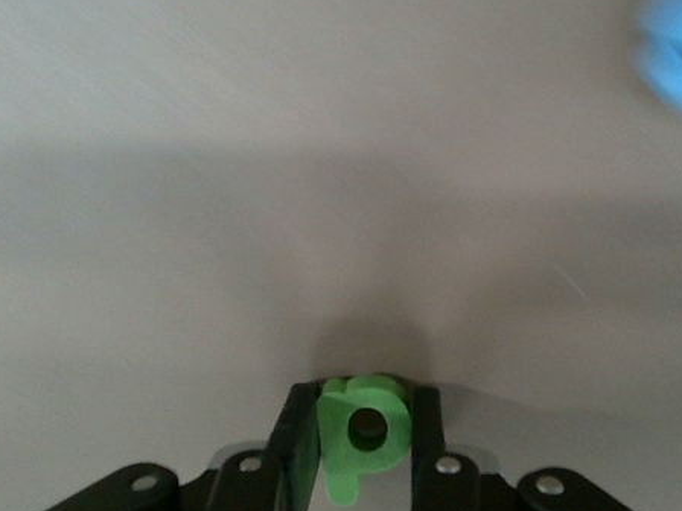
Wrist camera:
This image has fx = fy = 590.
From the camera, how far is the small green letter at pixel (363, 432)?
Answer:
0.159 meters
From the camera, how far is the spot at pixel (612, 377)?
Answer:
0.152 meters
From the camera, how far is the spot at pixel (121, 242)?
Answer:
0.162 meters
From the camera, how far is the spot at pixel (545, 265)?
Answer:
0.148 meters
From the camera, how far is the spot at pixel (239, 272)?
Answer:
0.159 meters
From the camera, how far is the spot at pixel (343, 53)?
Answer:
0.145 meters
